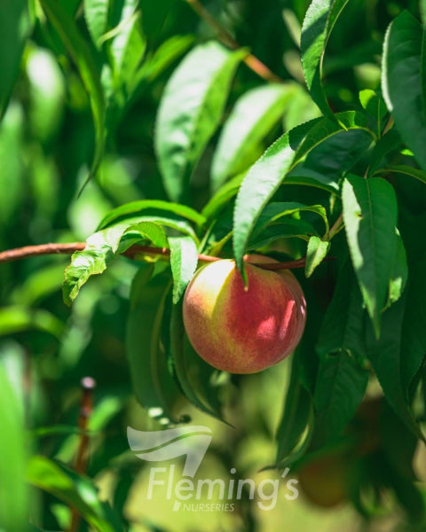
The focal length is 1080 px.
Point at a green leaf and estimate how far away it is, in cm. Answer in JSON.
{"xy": [280, 168], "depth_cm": 54.3}
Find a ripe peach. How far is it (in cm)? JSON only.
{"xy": [243, 315], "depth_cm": 59.4}
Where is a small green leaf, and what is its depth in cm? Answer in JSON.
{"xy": [192, 113], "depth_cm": 74.7}
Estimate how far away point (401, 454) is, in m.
0.820
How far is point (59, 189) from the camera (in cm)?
98.9
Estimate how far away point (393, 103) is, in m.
0.523
